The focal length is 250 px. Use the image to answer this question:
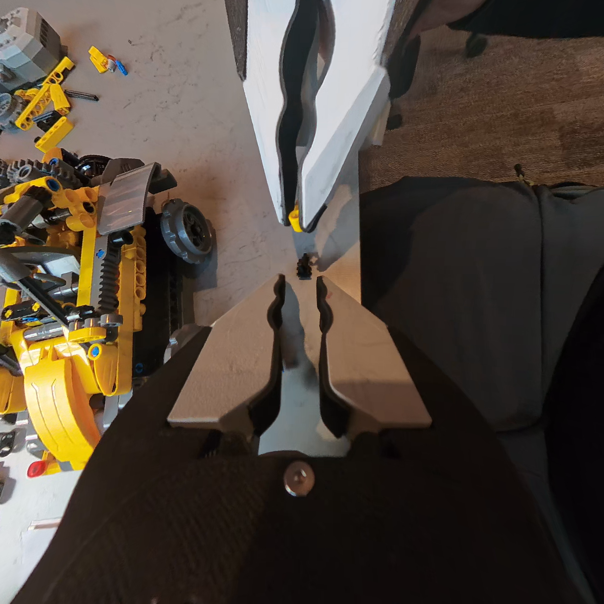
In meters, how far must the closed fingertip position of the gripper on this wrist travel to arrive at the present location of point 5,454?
0.235

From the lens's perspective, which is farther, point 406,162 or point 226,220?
point 406,162

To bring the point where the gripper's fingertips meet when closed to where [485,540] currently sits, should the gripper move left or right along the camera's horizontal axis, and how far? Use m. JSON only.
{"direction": "right", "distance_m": 0.031}

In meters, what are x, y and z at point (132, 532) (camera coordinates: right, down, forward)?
(-0.029, 0.039, 0.043)

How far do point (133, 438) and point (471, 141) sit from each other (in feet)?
3.796

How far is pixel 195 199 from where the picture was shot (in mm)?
192

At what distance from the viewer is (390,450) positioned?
6.0 cm

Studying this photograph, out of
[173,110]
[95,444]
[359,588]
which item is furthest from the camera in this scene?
[173,110]

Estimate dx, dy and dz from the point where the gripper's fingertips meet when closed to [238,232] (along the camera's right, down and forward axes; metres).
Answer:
(-0.044, -0.033, 0.025)

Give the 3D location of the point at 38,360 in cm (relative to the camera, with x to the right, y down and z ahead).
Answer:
(-12.9, 2.9, 12.4)

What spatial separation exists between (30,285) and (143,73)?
257 mm

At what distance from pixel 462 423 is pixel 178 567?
6.5cm

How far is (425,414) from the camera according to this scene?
0.065m

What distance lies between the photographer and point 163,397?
0.069 m

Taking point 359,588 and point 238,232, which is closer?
point 359,588

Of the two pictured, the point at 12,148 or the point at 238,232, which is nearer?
the point at 238,232

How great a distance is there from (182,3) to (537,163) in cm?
102.1

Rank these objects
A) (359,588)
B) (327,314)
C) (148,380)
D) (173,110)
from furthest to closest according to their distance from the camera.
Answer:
1. (173,110)
2. (327,314)
3. (148,380)
4. (359,588)

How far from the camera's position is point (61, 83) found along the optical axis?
26.8 centimetres

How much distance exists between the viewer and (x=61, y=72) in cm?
27.0

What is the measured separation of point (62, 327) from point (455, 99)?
49.64 inches

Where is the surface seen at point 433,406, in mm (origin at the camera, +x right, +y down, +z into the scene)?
(35, 28, 68)

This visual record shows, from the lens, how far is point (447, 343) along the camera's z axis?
0.727 feet

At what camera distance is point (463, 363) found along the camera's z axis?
0.215 metres

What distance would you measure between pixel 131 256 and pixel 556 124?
1250 millimetres

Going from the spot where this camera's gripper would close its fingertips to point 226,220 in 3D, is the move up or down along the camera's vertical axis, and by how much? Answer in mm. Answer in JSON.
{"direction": "up", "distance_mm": 43}

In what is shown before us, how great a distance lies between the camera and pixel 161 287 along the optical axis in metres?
0.152
